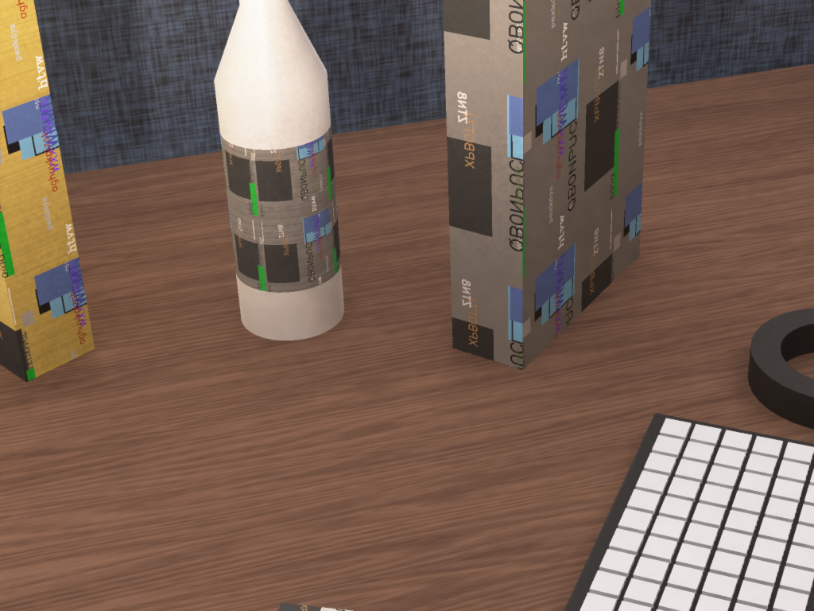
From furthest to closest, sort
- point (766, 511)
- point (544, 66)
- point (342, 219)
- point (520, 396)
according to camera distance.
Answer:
point (342, 219), point (520, 396), point (544, 66), point (766, 511)

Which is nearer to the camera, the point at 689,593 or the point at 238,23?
the point at 689,593

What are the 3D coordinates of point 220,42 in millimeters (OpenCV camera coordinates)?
(-168, -237, 1347)

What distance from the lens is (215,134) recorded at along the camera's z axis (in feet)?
4.561

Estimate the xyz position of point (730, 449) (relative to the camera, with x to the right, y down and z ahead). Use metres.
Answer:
(0.197, 0.088, 0.910)

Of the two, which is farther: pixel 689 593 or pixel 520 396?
pixel 520 396

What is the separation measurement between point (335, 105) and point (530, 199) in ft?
1.581

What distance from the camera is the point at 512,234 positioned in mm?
973

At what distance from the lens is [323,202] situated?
1028 mm

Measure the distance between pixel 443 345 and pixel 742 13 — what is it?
60.6 centimetres

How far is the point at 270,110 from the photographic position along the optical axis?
3.202 ft

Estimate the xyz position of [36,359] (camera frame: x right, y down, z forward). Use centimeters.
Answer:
(-25.7, 3.8, 103.3)

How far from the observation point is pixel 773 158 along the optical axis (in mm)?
1288

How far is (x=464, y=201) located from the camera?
3.223 ft

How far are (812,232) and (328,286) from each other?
0.393 meters

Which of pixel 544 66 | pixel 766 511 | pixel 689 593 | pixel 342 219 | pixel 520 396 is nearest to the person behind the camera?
pixel 689 593

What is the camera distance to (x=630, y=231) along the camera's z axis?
3.689 feet

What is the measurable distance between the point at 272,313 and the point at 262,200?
0.293ft

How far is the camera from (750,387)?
0.993m

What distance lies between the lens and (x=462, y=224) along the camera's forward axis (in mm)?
993

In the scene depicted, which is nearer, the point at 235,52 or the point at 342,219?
the point at 235,52

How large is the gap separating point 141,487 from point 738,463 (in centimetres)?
36.6

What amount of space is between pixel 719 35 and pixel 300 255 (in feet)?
2.068
